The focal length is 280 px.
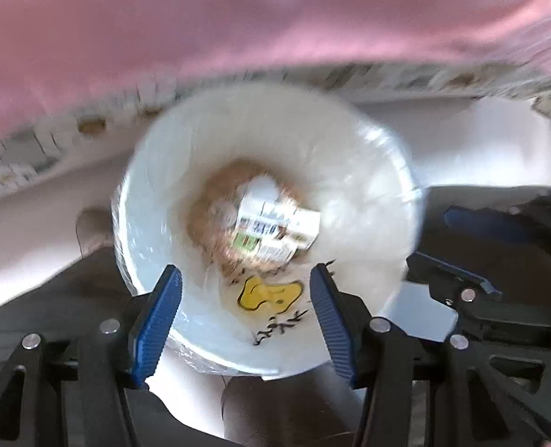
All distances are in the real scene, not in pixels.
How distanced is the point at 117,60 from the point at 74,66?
0.02m

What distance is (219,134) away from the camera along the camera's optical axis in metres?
0.29

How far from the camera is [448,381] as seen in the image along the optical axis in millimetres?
56

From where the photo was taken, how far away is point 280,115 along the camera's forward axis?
26.3 cm

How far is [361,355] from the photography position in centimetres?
7.3

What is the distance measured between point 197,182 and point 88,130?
0.690 ft

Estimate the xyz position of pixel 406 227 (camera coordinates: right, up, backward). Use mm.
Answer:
(120, -5, -239)

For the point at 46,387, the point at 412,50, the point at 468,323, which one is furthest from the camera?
the point at 412,50

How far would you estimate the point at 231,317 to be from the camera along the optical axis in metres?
0.29

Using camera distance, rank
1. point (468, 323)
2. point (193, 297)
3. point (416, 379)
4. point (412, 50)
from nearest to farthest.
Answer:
point (416, 379) → point (468, 323) → point (412, 50) → point (193, 297)

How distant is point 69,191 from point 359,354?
551mm

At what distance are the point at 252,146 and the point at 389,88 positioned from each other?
7.78 inches

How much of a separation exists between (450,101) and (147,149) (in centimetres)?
73.8

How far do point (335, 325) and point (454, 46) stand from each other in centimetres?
16.2

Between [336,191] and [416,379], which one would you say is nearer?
[416,379]

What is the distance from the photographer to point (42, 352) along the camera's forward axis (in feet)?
0.17

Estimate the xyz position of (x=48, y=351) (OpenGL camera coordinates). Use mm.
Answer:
(-67, -41, -58)

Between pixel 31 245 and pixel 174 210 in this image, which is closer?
pixel 174 210

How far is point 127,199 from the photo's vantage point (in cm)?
19.3

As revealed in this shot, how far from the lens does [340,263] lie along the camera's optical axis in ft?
1.10

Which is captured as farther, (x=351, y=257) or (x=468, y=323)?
(x=351, y=257)

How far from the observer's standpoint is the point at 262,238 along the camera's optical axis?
0.43m

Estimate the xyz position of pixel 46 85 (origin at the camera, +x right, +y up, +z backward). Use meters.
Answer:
(-0.085, 0.051, -0.070)
